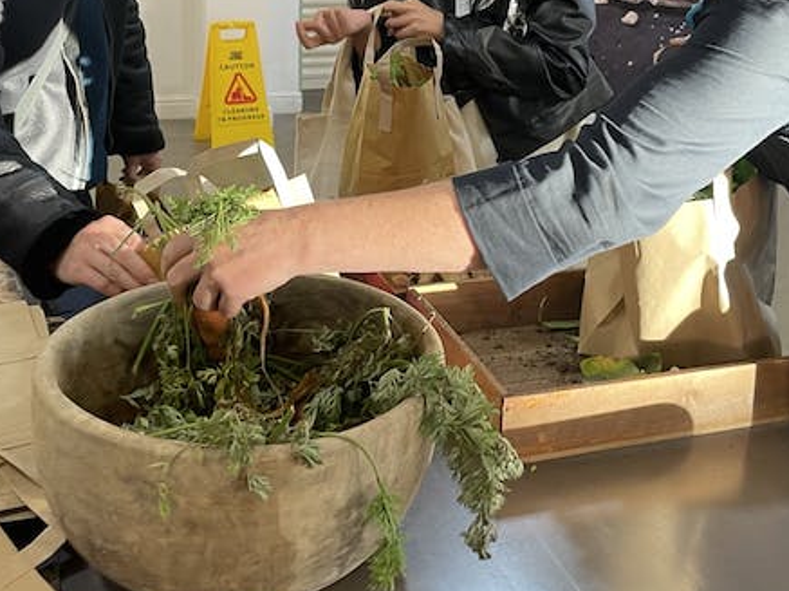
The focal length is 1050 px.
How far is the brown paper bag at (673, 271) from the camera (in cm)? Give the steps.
Opposite edges: (583, 271), (775, 270)
Actual size ≈ 23.7 cm
Apparent size = √((775 - 583)² + (271 - 270)²) = 192 px
Distance from the camera = focal length × actual size / apparent size = 1050 × 23.7 / 192 = 129.6 cm
